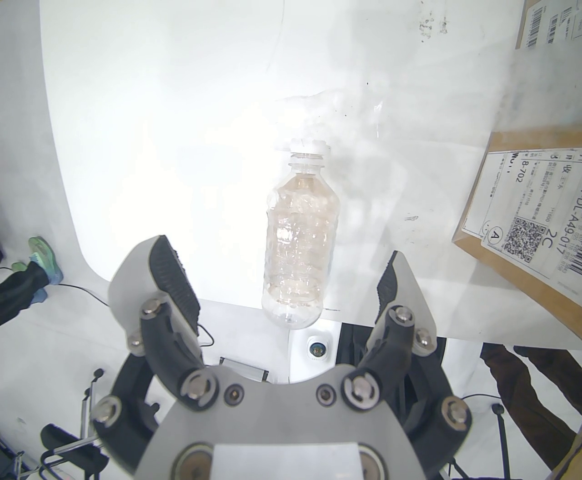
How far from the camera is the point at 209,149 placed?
0.753 feet

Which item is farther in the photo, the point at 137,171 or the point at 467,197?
the point at 137,171

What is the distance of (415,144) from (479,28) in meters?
0.106

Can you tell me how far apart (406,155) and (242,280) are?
23.1 cm

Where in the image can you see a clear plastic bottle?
[299,246]

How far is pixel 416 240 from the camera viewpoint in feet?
0.762

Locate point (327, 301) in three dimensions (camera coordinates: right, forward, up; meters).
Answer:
(0.057, 0.277, -0.076)

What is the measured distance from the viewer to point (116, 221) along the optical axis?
0.281 meters

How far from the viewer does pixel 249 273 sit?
0.913 ft

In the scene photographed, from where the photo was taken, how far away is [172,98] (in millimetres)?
215

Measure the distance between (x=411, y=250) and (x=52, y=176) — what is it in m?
1.501

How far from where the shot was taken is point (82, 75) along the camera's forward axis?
21.8 cm

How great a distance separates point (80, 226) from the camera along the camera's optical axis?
0.294m

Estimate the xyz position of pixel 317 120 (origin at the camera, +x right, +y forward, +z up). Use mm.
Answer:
(33, 204, 115)

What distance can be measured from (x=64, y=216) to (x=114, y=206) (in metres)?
1.193

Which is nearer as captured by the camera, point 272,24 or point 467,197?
point 272,24

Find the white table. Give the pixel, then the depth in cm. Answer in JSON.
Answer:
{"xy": [159, 113], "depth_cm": 22.3}

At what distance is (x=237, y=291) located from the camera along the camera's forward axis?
29.1 centimetres

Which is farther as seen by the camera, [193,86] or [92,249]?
[92,249]
